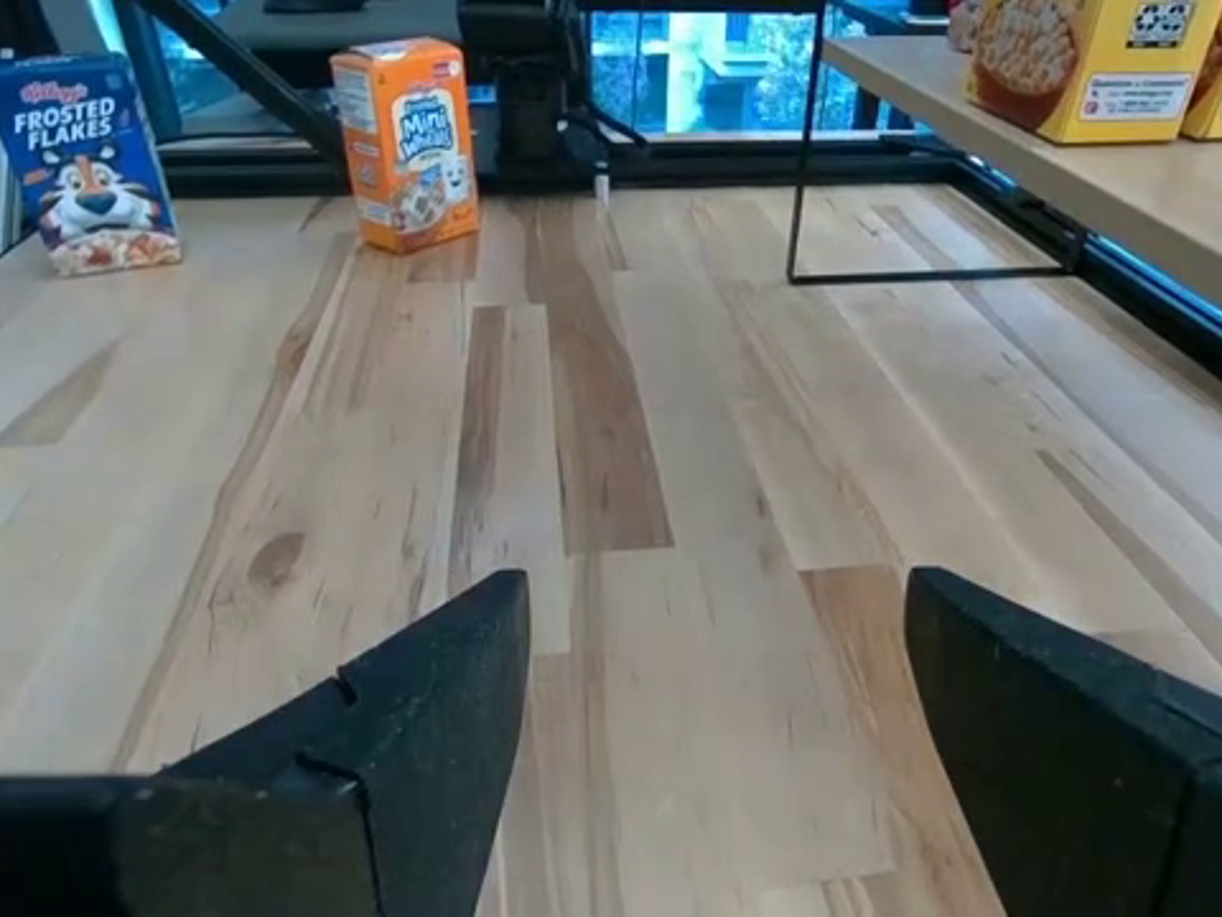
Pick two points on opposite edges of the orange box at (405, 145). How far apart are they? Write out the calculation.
Real size ≈ 8.3 cm
Endpoints: (347, 154), (470, 136)
Size in the image = √((470 - 347)² + (154 - 136)²) = 124 px
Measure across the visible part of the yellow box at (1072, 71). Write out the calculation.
Real size ≈ 7.8 cm
Endpoints: (968, 71), (1195, 71)
Size in the image = 1195 - 968 = 227 px
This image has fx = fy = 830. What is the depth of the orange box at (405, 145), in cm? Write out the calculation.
Distance = focal length · real size / size in the image = 830 · 8.3 / 124 = 55.6 cm
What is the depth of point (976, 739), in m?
0.09
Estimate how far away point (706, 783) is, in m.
0.24
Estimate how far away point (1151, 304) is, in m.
0.52
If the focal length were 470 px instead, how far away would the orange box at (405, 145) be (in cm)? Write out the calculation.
Distance = focal length · real size / size in the image = 470 · 8.3 / 124 = 31.5 cm
